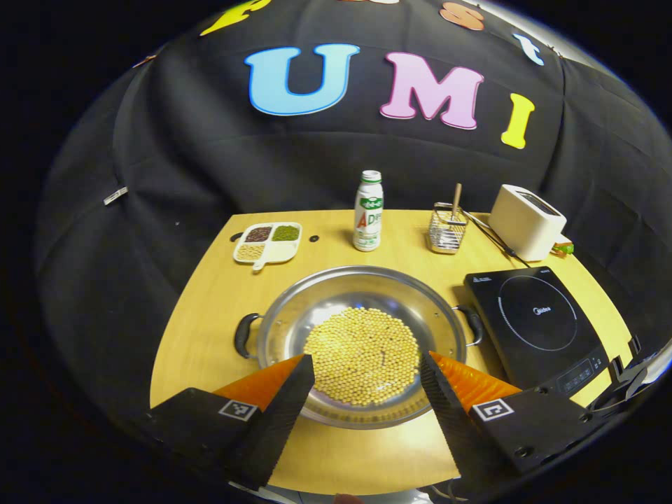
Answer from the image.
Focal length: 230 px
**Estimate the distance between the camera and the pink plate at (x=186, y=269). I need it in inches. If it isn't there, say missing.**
missing

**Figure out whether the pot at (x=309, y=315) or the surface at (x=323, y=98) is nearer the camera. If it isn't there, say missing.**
The pot at (x=309, y=315)

